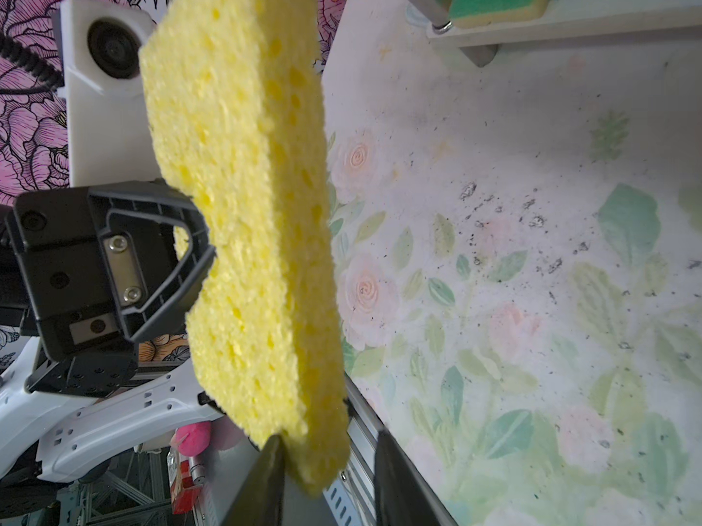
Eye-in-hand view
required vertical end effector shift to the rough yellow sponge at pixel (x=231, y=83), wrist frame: 8.8 cm up
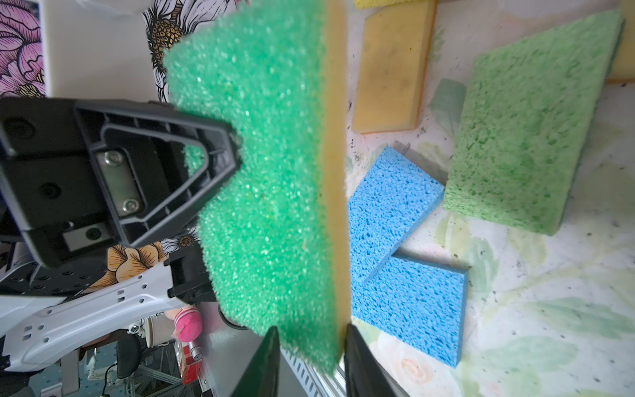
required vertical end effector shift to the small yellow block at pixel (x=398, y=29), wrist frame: 13.7 cm up
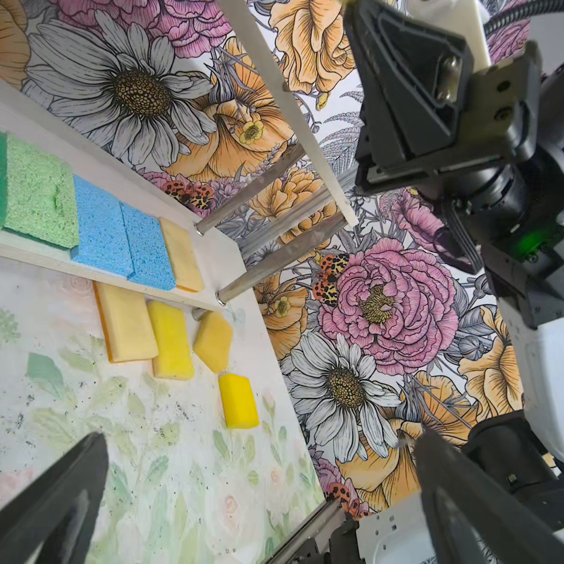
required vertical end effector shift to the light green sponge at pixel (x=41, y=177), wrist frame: 1.8 cm up
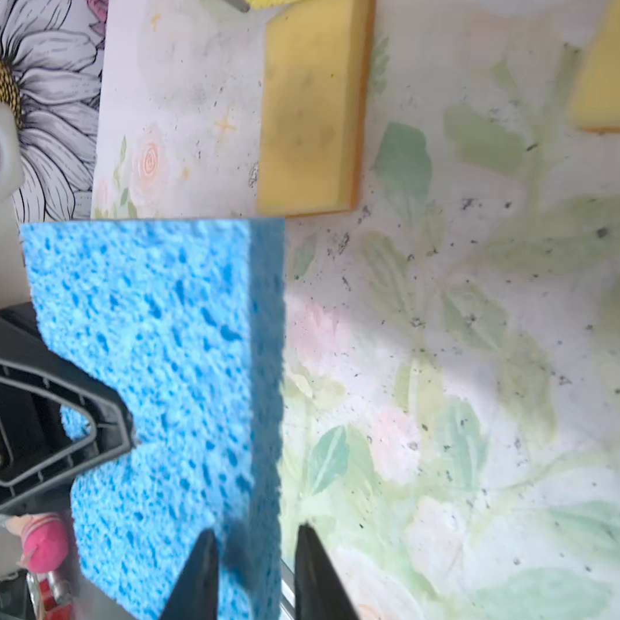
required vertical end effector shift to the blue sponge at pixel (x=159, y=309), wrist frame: 5.0 cm up
